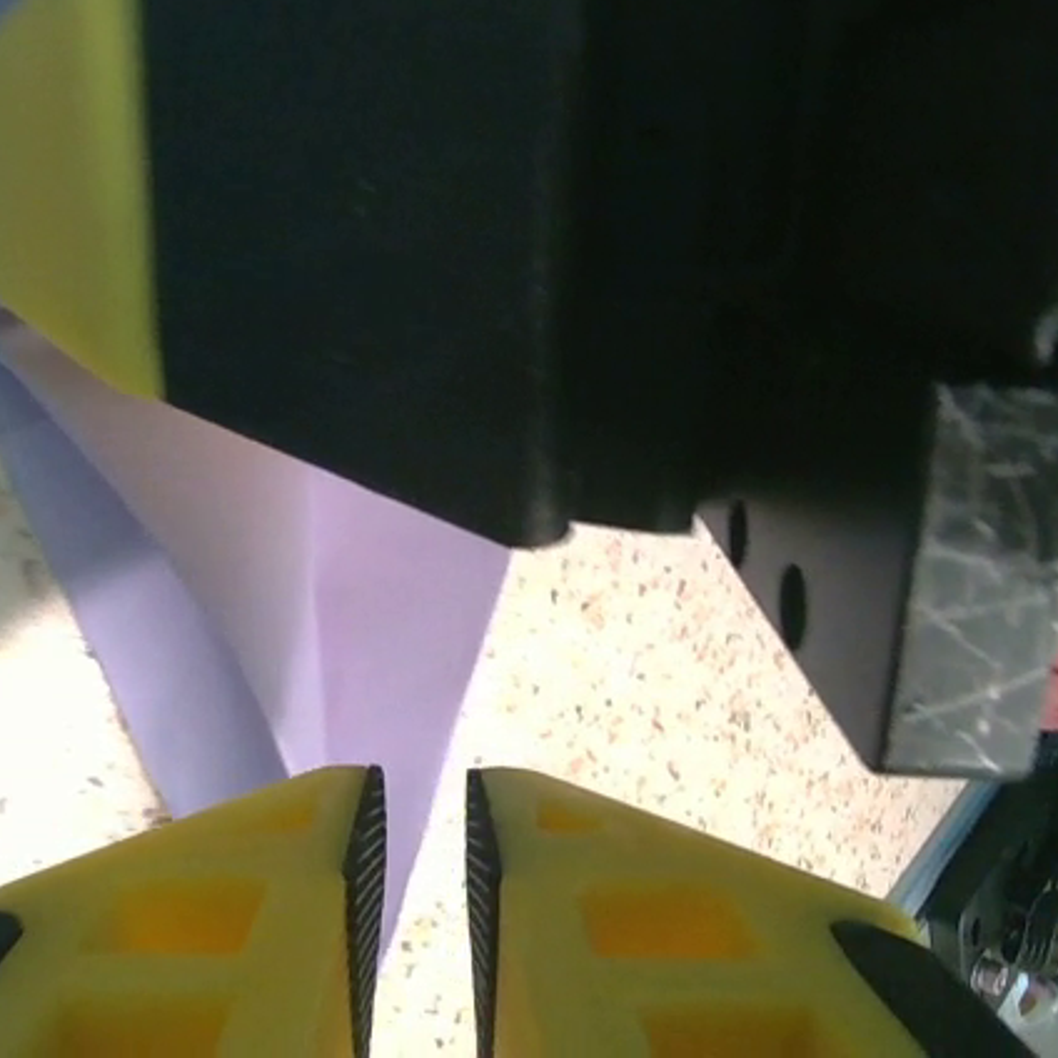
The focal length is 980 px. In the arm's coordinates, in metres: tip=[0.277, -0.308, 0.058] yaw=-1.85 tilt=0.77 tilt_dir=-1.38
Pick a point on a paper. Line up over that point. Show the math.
Paper: pixel (280, 622)
Going straight down, the gripper lands at: (195, 675)
Gap right in the picture ≈ 0.013 m
Gap up in the picture ≈ 0.005 m
Picture right, in the arm's axes = (cos(yaw), sin(yaw)) = (cos(-1.85), sin(-1.85)) = (-0.276, -0.961)
Picture up, in the arm's axes = (-sin(yaw), cos(yaw)) = (0.961, -0.276)
Move = gap right · picture right + gap up · picture up = 0.013 · (-0.276, -0.961) + 0.005 · (0.961, -0.276) = (0.001, -0.014) m
New position = tip + move = (0.277, -0.308) + (0.001, -0.014) = (0.278, -0.322) m
Length of the move = √(0.001² + (-0.014)²) = 0.014 m
Lined up to begin with (within 0.02 m)? 0.014 < 0.02, so yes
